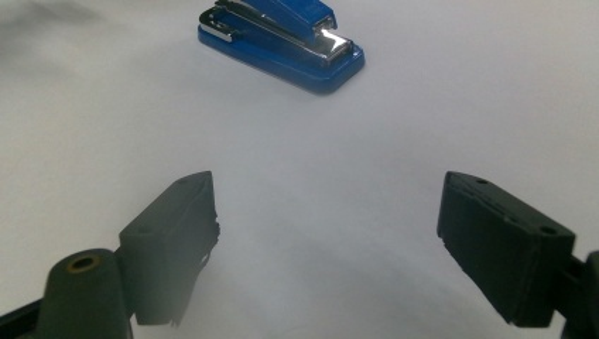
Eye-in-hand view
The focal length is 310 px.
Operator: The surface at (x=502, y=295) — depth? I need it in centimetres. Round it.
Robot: 7 cm
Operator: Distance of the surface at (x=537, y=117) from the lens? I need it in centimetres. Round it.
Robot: 17 cm
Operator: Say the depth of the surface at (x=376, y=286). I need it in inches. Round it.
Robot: 5 in
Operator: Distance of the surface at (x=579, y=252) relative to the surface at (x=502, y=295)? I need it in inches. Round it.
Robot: 3 in
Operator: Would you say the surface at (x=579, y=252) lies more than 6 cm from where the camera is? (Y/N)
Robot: Y
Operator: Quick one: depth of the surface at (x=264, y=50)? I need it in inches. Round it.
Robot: 8 in
